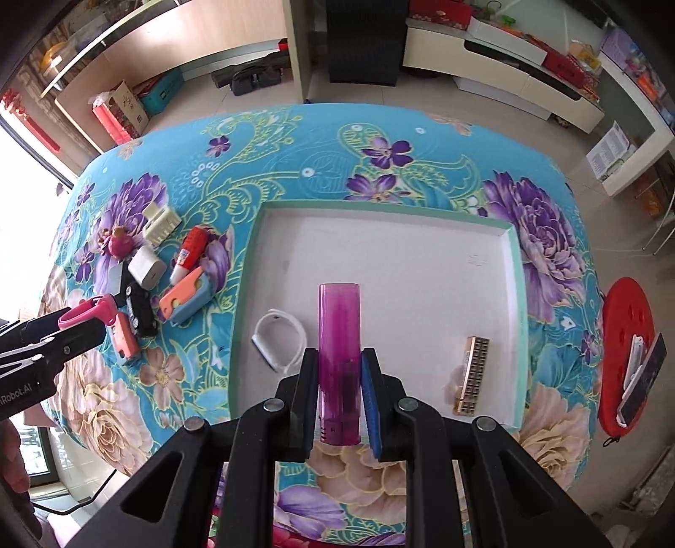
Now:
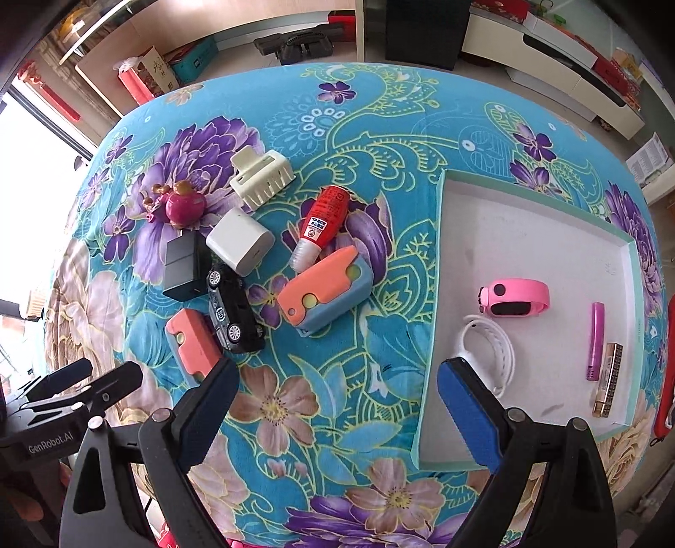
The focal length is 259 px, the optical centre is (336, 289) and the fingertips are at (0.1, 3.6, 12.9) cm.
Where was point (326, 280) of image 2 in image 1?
[184, 290]
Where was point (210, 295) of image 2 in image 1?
[127, 302]
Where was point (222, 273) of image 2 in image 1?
[134, 288]
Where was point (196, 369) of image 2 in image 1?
[120, 348]
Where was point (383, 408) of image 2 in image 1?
[220, 377]
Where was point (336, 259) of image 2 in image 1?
[190, 276]
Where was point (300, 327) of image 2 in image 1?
[170, 320]
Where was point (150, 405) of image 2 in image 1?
[100, 380]
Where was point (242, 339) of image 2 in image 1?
[141, 328]
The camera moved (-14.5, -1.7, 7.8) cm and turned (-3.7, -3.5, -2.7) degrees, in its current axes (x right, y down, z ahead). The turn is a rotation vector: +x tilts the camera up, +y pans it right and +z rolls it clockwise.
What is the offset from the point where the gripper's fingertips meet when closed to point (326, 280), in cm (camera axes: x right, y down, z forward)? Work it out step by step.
Match in image 1: (184, 290)
Lens distortion: too large to triangulate
Depth ≈ 18.3 cm
Right of the camera = (x - centre x) × depth / focal length = (326 - 336) × 18.3 / 259 = -0.7 cm
Down from the camera = (y - centre y) × depth / focal length = (280 - 289) × 18.3 / 259 = -0.6 cm
Offset = (right, down, depth) - fingertips = (-0.7, -0.6, 18.3) - (0.1, 3.6, 12.9) = (-0.8, -4.2, 5.4) cm
Between the fingers? no
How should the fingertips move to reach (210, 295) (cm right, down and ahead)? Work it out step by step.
Match in image 1: (127, 302)
Lens distortion: too large to triangulate
Depth ≈ 17.7 cm
Right of the camera ≈ -9.4 cm
Down from the camera ≈ 0.4 cm
Offset = (right, down, depth) - fingertips = (-9.4, 0.4, 17.7) - (0.1, 3.6, 12.9) = (-9.5, -3.2, 4.8) cm
Between the fingers? no
